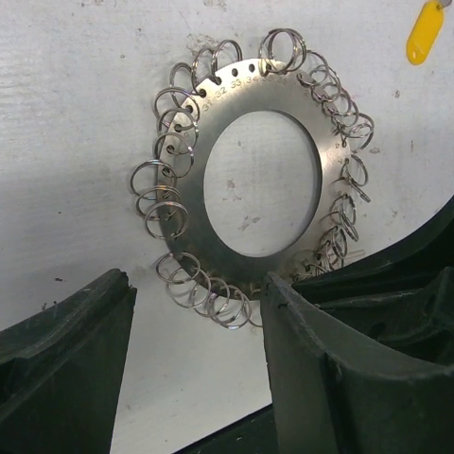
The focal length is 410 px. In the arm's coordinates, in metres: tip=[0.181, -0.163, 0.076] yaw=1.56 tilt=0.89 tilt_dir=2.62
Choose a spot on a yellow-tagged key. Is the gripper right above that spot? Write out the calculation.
Yellow-tagged key: at (417, 51)
Going straight down, the gripper lands at: (128, 248)
Gap right in the image ~ 0.216 m
Gap up in the image ~ 0.126 m
Image right, in the arm's axes = (cos(yaw), sin(yaw)) = (cos(1.56), sin(1.56)) = (0.011, 1.000)
Image up, in the arm's axes = (-sin(yaw), cos(yaw)) = (-1.000, 0.011)
Move = gap right * image right + gap up * image up = 0.216 * (0.011, 1.000) + 0.126 * (-1.000, 0.011) = (-0.124, 0.217) m
Target = tip + move = (0.181, -0.163) + (-0.124, 0.217) = (0.057, 0.054) m
Distance to move = sqrt((-0.124)**2 + 0.217**2) = 0.250 m
Lined up (within 0.02 m)? 0.250 >= 0.02, so no
